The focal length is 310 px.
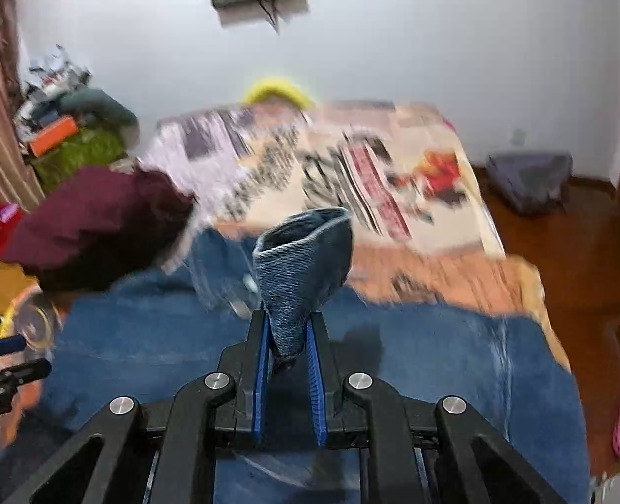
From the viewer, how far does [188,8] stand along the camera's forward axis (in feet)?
3.403

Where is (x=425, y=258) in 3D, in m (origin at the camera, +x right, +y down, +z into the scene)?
(0.159, 0.009, 0.403)

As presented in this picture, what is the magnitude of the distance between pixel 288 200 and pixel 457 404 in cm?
42.7

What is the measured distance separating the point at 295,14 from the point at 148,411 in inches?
57.67

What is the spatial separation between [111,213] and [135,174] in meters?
0.069

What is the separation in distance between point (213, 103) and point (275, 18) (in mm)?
554

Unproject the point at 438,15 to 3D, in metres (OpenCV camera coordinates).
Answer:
(0.593, -1.014, 0.951)

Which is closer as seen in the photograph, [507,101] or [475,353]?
[475,353]

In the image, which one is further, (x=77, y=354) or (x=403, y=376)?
(x=77, y=354)

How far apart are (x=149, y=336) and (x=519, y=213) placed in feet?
4.849

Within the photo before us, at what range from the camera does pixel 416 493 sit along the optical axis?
4.2cm

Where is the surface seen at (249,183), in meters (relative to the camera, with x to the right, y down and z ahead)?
(-0.105, -0.119, 0.520)

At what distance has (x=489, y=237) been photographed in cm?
45.4

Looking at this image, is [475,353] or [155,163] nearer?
[475,353]

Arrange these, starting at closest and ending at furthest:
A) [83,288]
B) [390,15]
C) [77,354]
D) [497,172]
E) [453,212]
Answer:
[77,354], [83,288], [453,212], [390,15], [497,172]

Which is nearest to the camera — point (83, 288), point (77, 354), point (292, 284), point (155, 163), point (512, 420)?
point (292, 284)

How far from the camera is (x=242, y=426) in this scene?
0.208 ft

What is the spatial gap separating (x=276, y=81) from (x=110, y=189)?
120.8 centimetres

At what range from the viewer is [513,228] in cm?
112.2

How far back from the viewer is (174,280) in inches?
13.54

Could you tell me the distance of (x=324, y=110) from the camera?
662mm

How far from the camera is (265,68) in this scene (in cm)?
125.3

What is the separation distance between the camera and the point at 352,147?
2.007 ft
